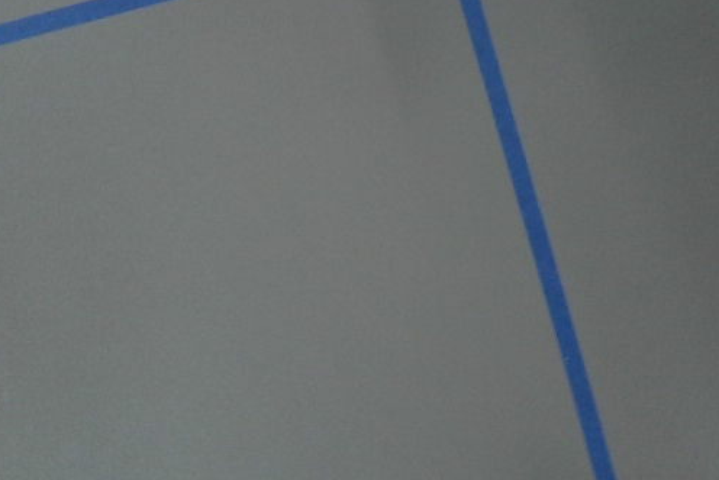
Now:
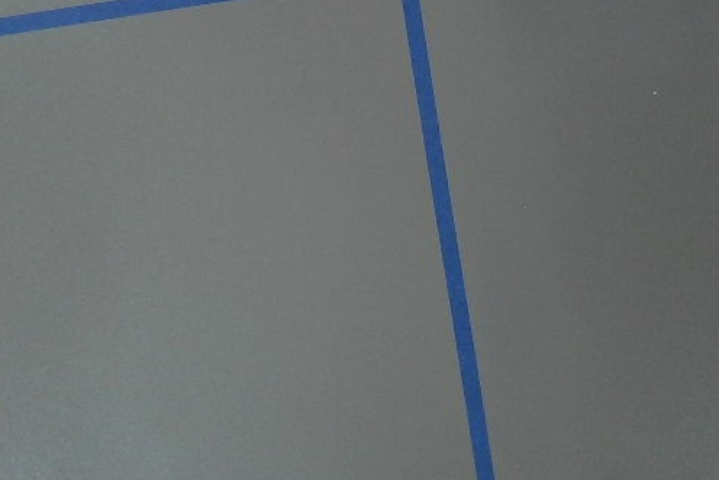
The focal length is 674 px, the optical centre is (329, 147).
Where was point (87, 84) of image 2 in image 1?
[97, 92]
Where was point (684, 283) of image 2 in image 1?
out of view
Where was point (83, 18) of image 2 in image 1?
[84, 16]
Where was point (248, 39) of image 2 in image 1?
[278, 20]
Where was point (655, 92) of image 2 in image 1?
out of view
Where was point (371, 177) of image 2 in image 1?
[439, 161]
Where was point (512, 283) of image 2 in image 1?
[616, 264]
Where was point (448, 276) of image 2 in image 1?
[542, 265]
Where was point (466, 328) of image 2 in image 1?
[570, 323]
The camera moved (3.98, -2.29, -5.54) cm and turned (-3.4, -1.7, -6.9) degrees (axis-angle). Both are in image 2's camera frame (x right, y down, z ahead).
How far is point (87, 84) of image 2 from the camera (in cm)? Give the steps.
Same point in image 1: (97, 92)
Lens distortion: small
With the camera's turn undone = (97, 92) rotated by (3.4, 1.7, 6.9) degrees = (128, 26)
Shift in y = 26 − 84 = -58 px
Pixels from centre = 26 − 147 = -121 px
Depth = (focal length × move down − pixels from centre × move ahead) ÷ shift = (674 × (-2.29) − (-121) × (-5.54)) ÷ (-58) = (-1543.46 − 670.34) ÷ (-58) = -2213.8 ÷ (-58) = 38.2 cm
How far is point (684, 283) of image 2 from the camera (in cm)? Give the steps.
Same point in image 1: out of view, so can't triangulate
Depth by eye ≈ 38.9 cm
